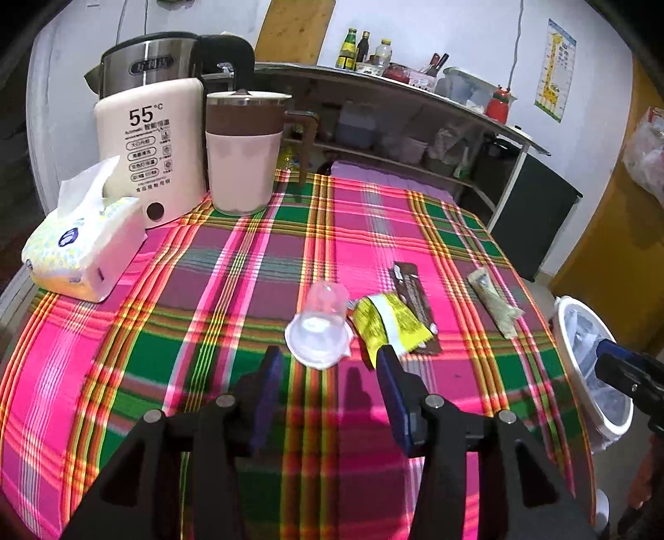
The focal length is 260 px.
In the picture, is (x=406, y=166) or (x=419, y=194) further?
(x=406, y=166)

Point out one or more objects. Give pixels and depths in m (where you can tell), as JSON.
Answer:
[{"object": "pink jug", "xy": [245, 153], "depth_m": 0.216}, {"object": "plaid tablecloth", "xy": [233, 290], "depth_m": 0.190}, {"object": "yellow wrapper", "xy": [385, 324], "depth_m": 0.165}, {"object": "brown wrapper", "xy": [410, 299]}, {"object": "white kettle", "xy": [150, 145], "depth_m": 0.175}, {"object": "grey-green packet", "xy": [493, 305], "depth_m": 0.218}]

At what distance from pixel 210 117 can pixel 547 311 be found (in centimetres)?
166.6

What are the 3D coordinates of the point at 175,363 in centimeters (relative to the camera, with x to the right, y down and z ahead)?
(-9.9, 5.0, 13.8)

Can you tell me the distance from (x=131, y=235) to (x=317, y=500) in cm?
25.3

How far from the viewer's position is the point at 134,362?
5.08 inches

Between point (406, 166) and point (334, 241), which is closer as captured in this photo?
point (334, 241)

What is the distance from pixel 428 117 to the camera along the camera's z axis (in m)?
0.951

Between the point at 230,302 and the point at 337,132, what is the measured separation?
103.5cm

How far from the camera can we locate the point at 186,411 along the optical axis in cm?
12.0

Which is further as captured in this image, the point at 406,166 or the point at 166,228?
the point at 406,166

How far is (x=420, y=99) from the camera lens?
0.662m

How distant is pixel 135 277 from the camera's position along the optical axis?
0.582 feet

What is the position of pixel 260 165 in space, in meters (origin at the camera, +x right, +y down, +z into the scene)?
(-0.069, -0.123, 0.234)

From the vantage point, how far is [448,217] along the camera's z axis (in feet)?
1.179

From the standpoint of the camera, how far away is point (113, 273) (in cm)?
16.3

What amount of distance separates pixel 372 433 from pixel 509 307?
0.185 metres

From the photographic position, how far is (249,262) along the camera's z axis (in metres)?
0.215
